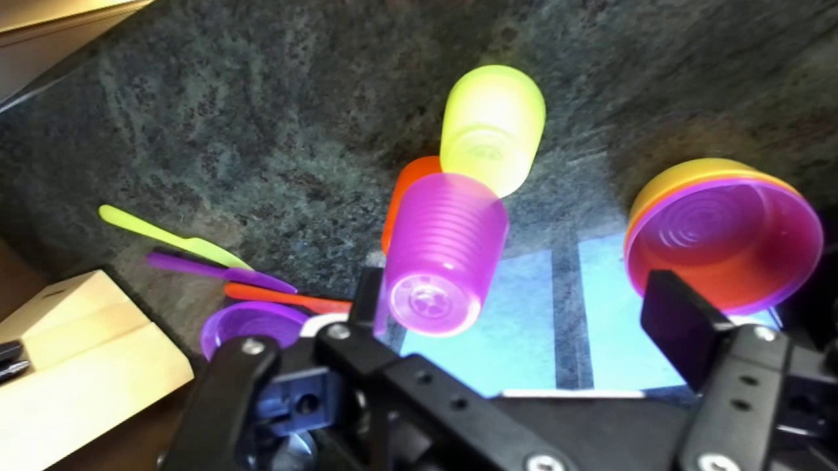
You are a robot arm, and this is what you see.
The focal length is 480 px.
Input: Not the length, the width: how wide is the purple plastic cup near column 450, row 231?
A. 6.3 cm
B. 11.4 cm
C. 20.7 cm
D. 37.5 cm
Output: A. 6.3 cm
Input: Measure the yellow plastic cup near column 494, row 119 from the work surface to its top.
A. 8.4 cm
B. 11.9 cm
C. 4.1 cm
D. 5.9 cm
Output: A. 8.4 cm
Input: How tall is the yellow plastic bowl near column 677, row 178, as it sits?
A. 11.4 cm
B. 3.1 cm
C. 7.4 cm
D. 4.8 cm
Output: D. 4.8 cm
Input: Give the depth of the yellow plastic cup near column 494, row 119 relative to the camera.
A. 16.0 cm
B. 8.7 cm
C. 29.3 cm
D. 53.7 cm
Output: C. 29.3 cm
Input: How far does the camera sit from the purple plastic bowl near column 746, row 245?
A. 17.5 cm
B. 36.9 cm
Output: B. 36.9 cm
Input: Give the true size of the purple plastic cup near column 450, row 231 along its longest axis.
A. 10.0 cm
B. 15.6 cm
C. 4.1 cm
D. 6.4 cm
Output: A. 10.0 cm
